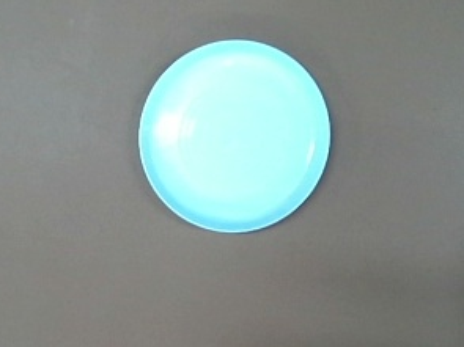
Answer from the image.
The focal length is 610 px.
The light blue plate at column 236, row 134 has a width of 188 mm.
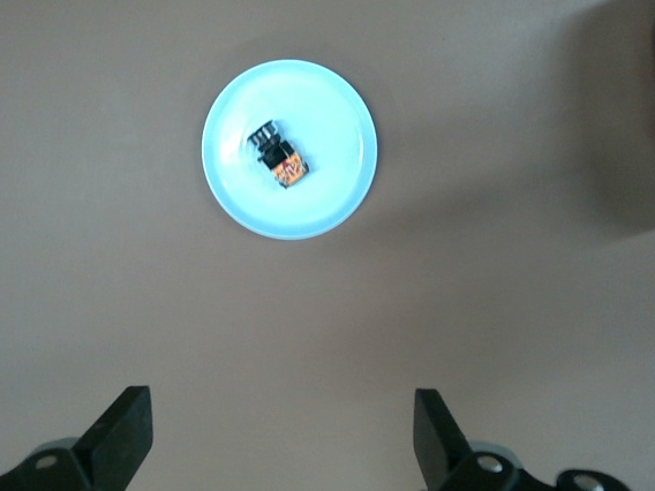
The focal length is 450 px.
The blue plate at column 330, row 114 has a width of 186 mm.
